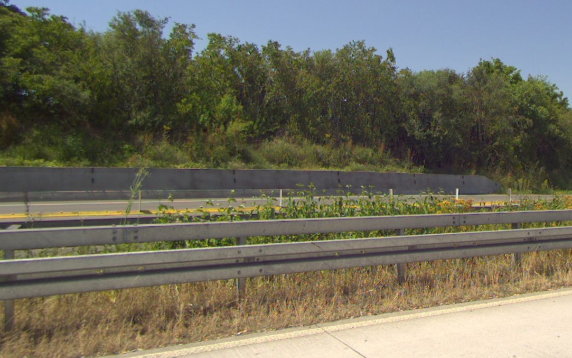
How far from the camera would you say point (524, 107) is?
117 ft

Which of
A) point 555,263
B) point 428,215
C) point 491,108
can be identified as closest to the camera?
point 428,215

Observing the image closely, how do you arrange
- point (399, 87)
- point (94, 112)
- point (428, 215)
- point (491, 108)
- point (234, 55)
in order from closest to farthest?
point (428, 215) < point (94, 112) < point (234, 55) < point (399, 87) < point (491, 108)

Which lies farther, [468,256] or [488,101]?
[488,101]

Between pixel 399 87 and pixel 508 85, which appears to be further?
pixel 508 85

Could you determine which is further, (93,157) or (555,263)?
(93,157)

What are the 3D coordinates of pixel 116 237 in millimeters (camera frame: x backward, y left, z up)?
(-5177, 1534, -513)

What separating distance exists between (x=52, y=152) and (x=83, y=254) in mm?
14793

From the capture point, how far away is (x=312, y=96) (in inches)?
1103

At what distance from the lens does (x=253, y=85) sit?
26.6 metres

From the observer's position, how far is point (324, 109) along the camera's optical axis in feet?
95.9

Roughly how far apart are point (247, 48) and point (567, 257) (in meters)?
20.9

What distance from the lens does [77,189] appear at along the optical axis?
1921 cm

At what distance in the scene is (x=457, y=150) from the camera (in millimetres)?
32978

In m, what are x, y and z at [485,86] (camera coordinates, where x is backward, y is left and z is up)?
(-31.58, -12.70, 5.70)

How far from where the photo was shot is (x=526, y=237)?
22.2 ft

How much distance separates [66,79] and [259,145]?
25.7ft

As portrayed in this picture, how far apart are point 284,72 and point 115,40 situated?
7.58 metres

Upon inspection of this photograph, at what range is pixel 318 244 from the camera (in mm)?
5595

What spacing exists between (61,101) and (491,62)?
3044 cm

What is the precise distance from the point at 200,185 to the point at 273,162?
11.0 ft

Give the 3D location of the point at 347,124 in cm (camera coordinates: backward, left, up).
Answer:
(-2779, -333, 280)

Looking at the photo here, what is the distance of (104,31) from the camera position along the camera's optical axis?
24036 millimetres
